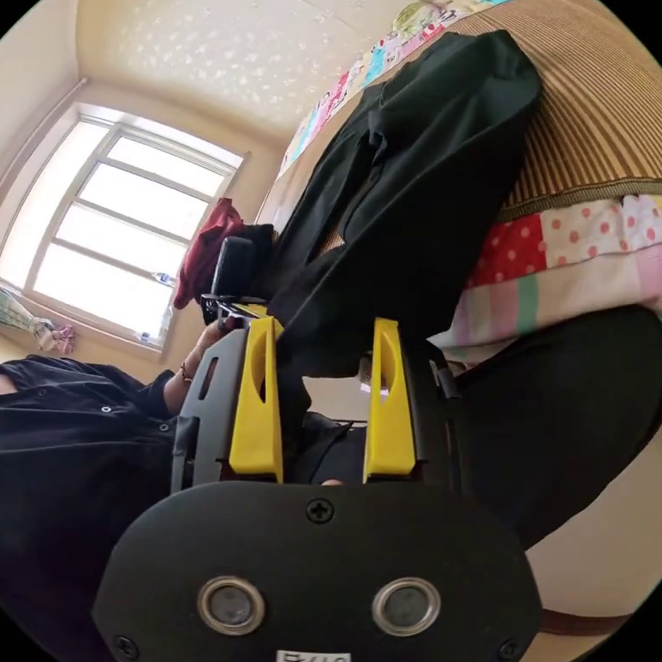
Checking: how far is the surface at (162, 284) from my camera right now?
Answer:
1554 mm
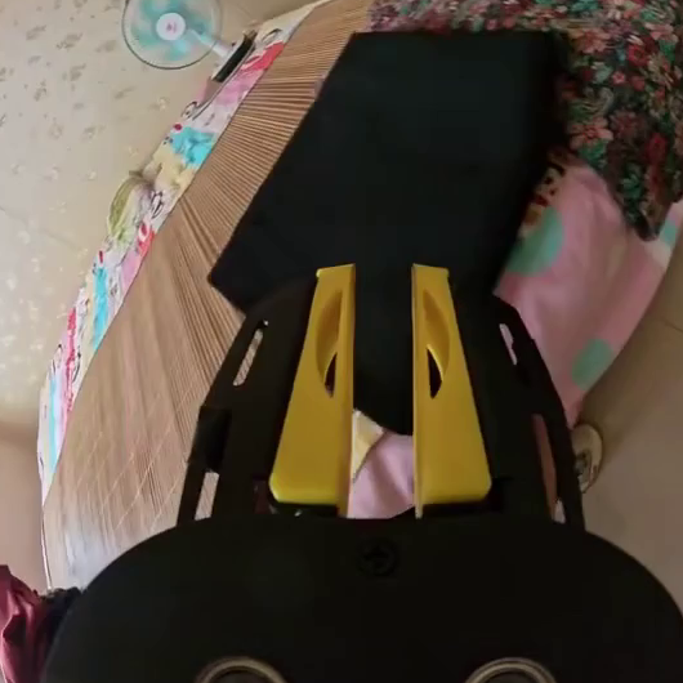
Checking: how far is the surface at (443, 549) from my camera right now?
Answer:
50 mm
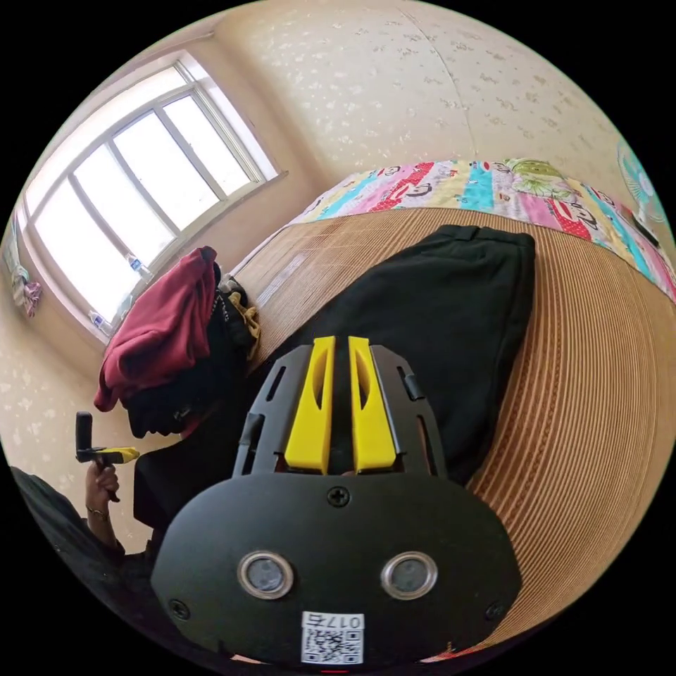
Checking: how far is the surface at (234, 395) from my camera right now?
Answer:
343 mm
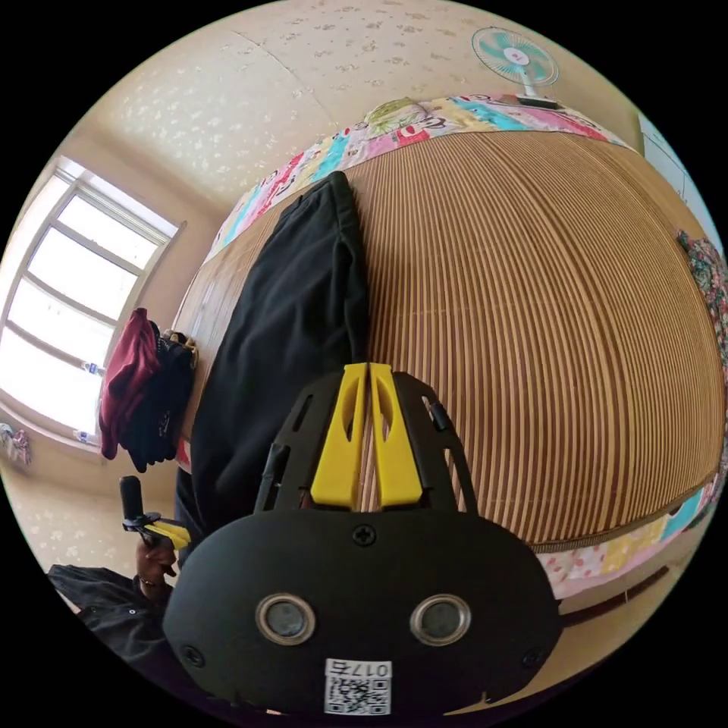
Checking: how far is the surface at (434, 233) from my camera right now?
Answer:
238 mm
